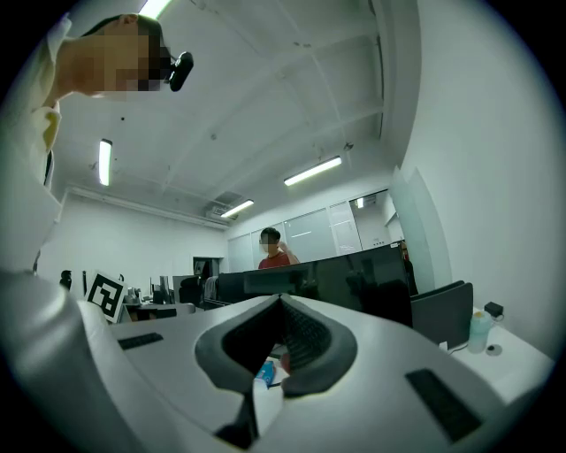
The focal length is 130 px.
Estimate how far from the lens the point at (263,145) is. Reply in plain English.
The estimated depth of the point at (263,145) from the camera is 258 cm.
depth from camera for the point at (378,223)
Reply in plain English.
The z-distance from the camera to the point at (378,223) is 262 cm.
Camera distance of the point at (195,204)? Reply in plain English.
The range from the camera to the point at (195,204) is 404 cm.
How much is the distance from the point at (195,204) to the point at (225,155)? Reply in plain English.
The straight-line distance between the point at (195,204) and the point at (225,155) is 232 cm.
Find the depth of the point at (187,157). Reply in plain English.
The camera sees the point at (187,157) at a depth of 229 cm.
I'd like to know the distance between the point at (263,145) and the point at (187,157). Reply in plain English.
Taking depth into account, the point at (263,145) and the point at (187,157) are 166 cm apart.
